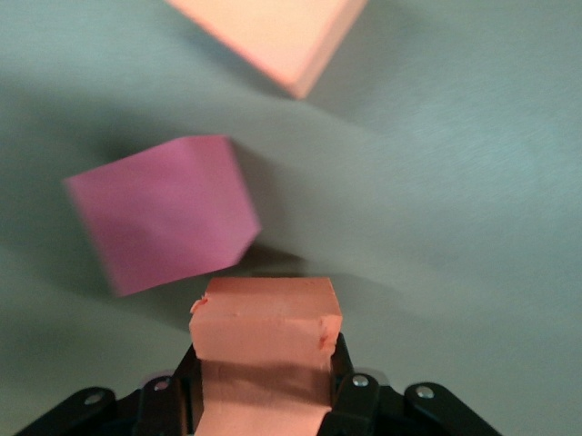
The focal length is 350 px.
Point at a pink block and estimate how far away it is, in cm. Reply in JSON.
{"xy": [168, 215], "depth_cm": 15.6}
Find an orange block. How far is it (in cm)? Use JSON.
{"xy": [265, 333], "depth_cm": 13.3}
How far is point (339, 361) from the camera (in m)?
0.13
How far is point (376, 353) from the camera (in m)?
0.22
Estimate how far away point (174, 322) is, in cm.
22.3
